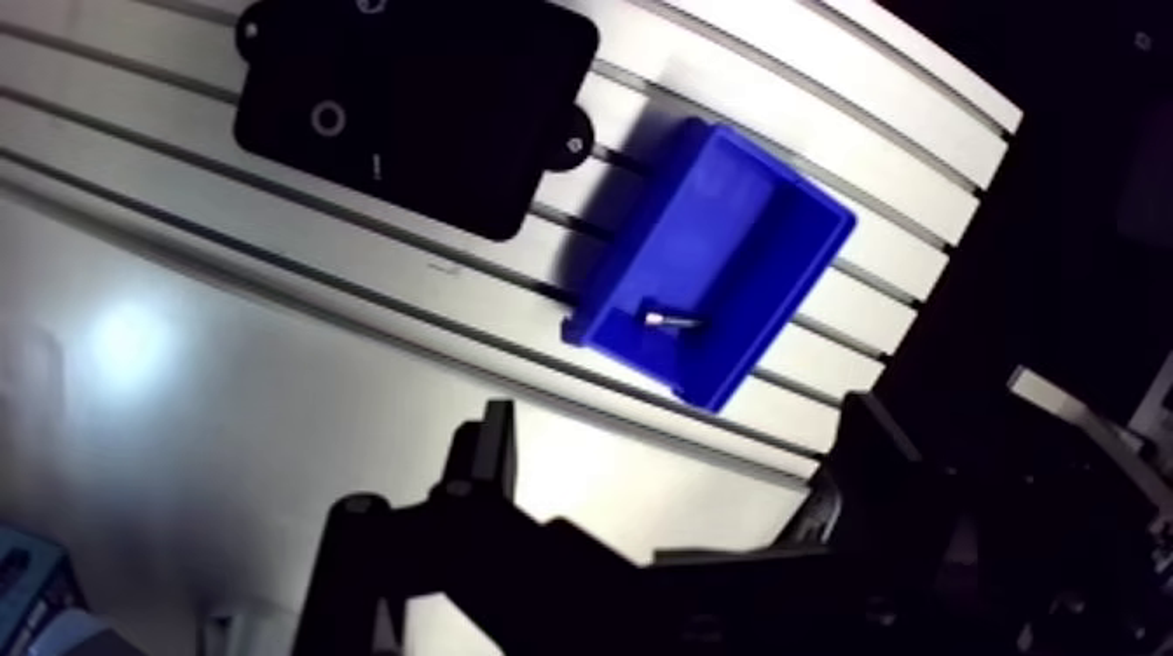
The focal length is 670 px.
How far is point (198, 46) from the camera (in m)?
0.369
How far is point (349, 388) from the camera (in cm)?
47.5
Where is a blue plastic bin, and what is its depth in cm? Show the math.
Location: (735, 232)
Edges: (625, 221), (791, 317)
Size in the image = √((791 − 625)² + (317 − 221)²) = 192 px
True size ≈ 11.5 cm
Depth = focal length × true size ÷ size in the image = 670 × 11.5 ÷ 192 = 40.1 cm
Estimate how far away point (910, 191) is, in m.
0.418
